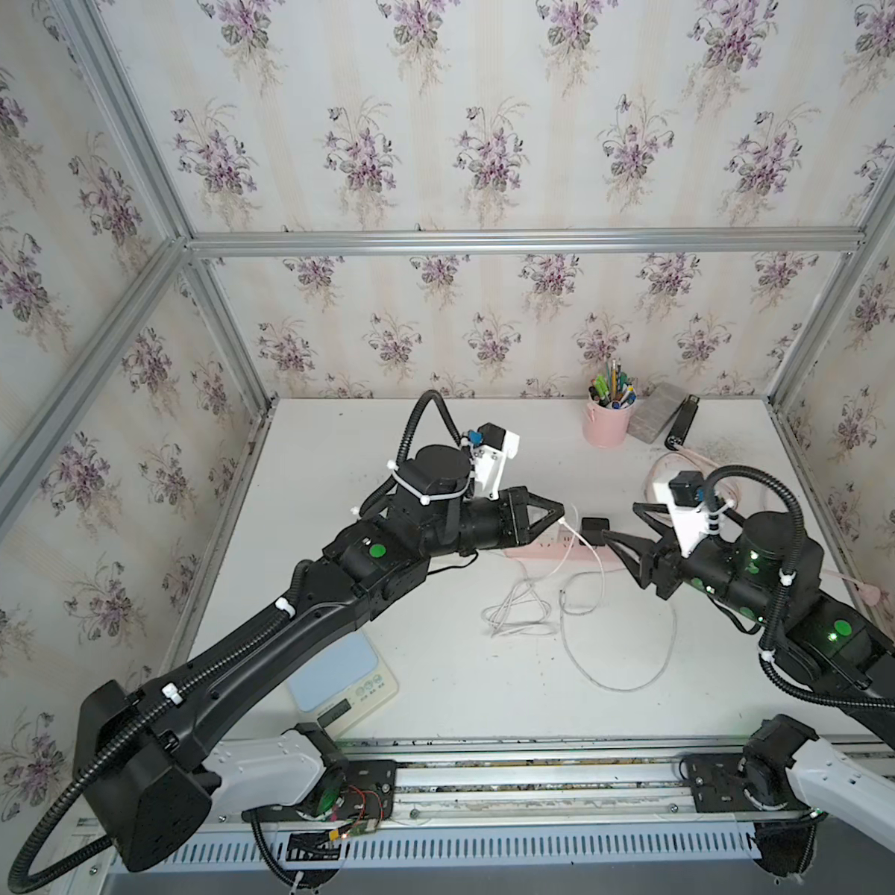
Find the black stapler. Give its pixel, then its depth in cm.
(686, 412), 118.8 cm
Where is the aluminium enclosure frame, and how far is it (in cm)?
(189, 249), 93.1 cm
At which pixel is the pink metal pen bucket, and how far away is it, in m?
(605, 427), 1.114 m
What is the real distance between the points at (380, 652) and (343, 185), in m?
0.766
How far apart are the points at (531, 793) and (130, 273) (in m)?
0.968
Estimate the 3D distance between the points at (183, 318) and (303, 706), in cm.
69.9
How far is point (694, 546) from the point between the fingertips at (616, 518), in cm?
11.1
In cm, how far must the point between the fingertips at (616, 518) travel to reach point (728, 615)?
16.7
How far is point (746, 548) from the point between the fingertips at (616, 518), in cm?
19.0
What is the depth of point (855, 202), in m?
0.936
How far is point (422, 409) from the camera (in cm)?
53.8
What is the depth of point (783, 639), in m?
0.517
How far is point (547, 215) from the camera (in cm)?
96.5
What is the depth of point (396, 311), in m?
1.095
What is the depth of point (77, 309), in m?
0.727
